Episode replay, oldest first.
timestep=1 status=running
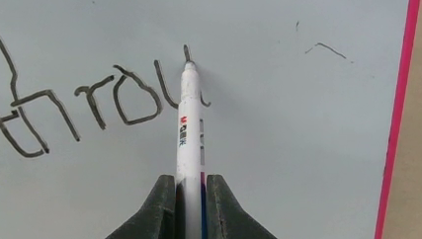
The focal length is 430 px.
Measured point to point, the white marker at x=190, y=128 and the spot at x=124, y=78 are 0.056 m apart.
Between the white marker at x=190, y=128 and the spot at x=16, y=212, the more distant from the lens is the spot at x=16, y=212.
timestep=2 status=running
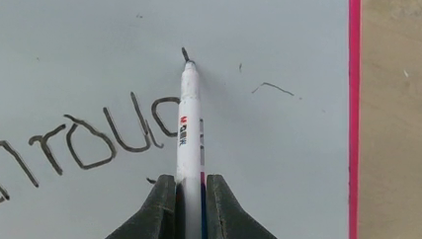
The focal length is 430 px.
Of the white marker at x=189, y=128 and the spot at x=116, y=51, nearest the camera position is the white marker at x=189, y=128.
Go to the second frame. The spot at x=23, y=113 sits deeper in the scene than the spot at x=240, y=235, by 0.103 m.
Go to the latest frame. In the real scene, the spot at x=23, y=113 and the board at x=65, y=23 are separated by 0.047 m, point to point.
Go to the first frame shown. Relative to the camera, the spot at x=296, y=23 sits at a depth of 0.200 m.
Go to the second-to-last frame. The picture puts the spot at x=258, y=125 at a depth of 0.229 m.
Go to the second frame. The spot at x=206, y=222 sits 0.103 m from the camera.
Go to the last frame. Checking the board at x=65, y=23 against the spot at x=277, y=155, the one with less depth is the board at x=65, y=23.
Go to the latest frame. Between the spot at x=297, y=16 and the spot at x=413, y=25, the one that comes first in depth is the spot at x=297, y=16.
